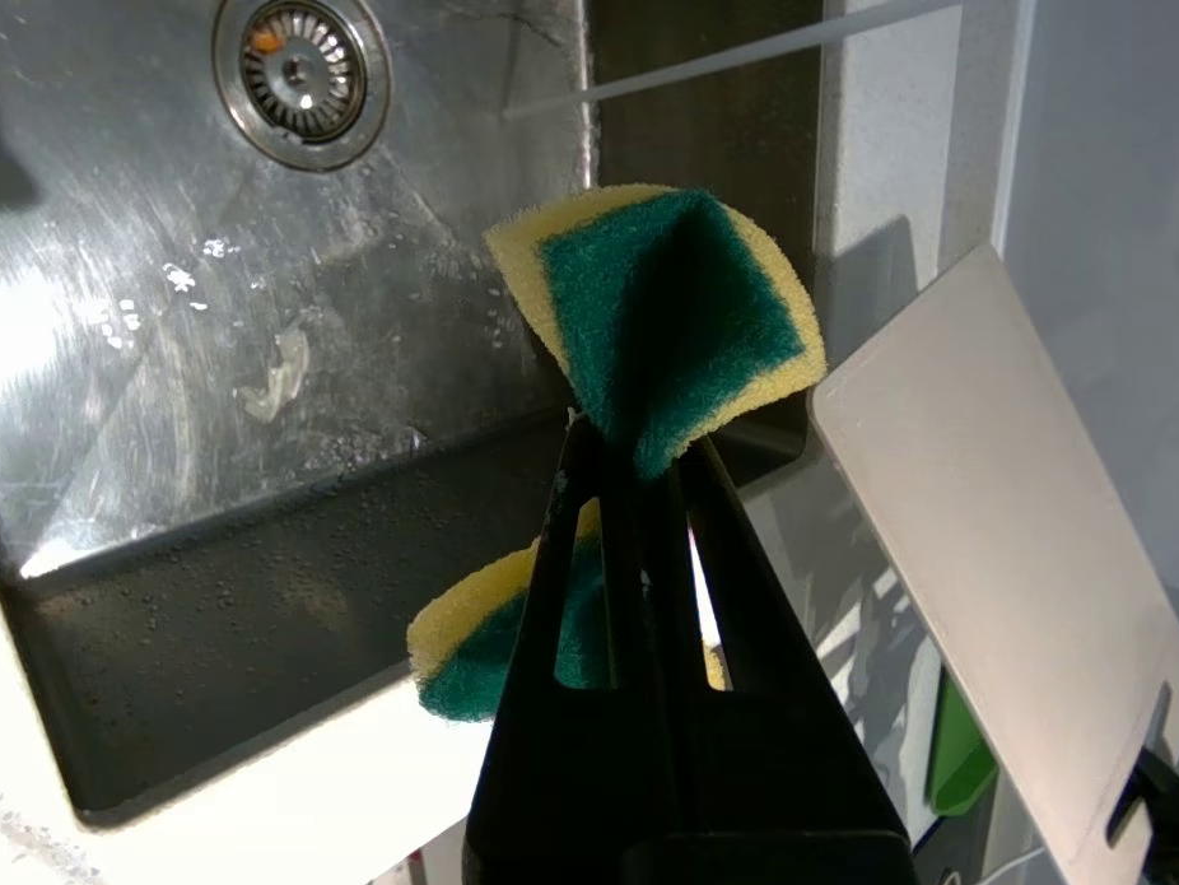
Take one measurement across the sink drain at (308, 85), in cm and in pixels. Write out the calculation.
Real span ≈ 11.0 cm
Opposite edges: (218, 85), (388, 85)
Span in pixels = 388 − 218 = 170 px
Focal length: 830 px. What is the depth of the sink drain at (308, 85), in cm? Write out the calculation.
Depth = focal length × real span ÷ span in pixels = 830 × 11.0 ÷ 170 = 53.7 cm
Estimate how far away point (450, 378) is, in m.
0.624
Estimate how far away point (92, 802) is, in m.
0.318
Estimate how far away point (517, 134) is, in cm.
62.5
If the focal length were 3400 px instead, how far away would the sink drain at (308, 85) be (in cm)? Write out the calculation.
Depth = focal length × real span ÷ span in pixels = 3400 × 11.0 ÷ 170 = 220.0 cm
